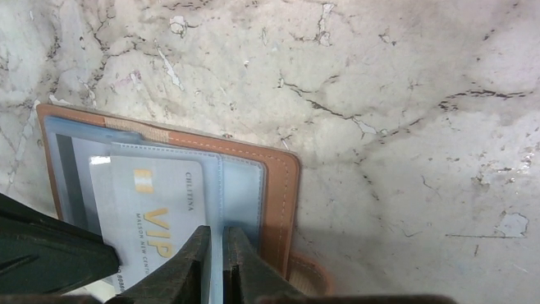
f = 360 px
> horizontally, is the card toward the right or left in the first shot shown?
left
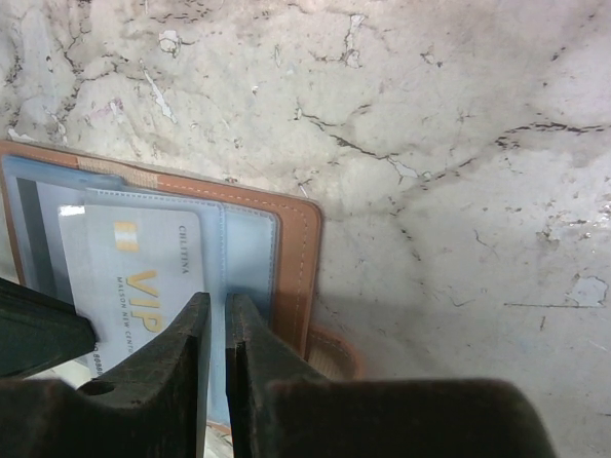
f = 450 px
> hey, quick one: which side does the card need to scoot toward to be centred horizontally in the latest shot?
right
